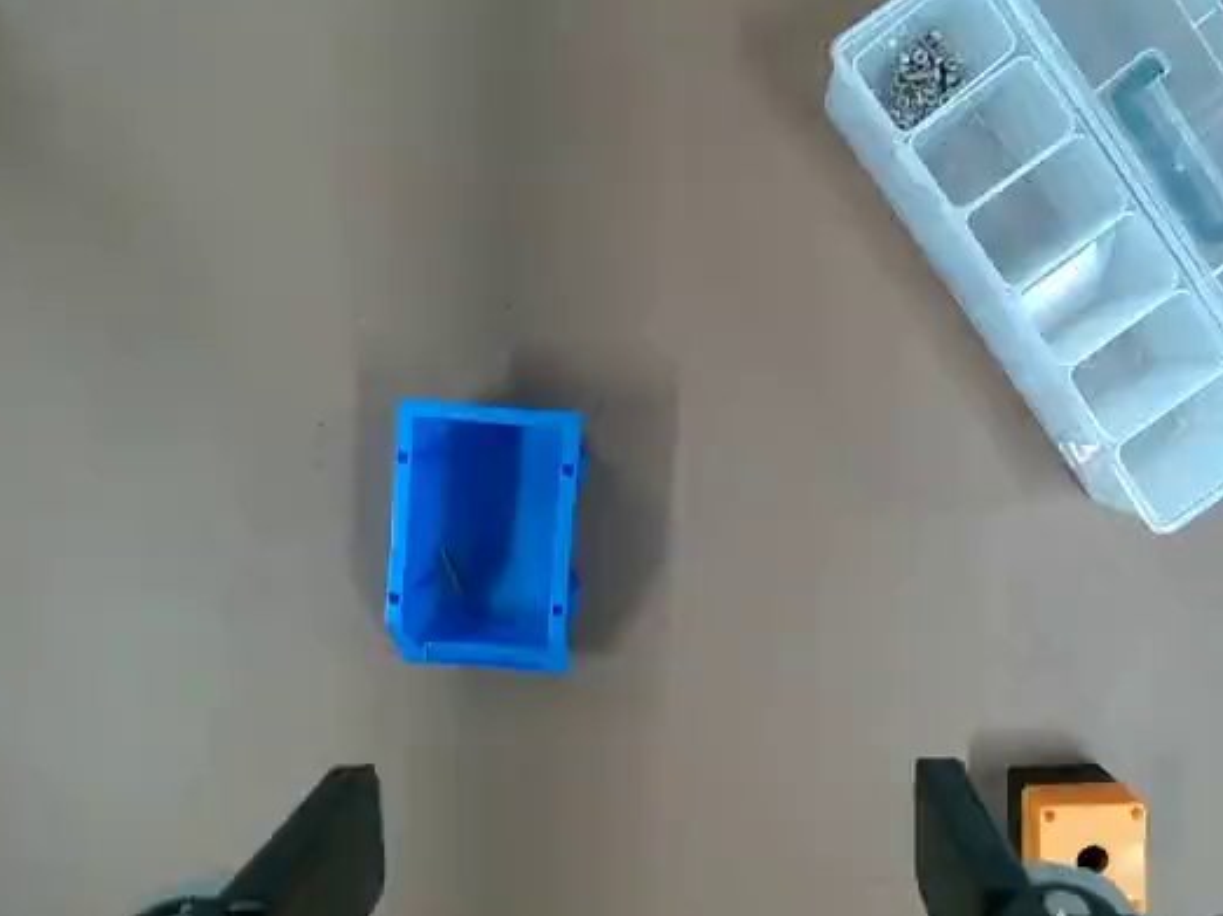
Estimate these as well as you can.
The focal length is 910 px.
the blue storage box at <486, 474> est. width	11.2cm
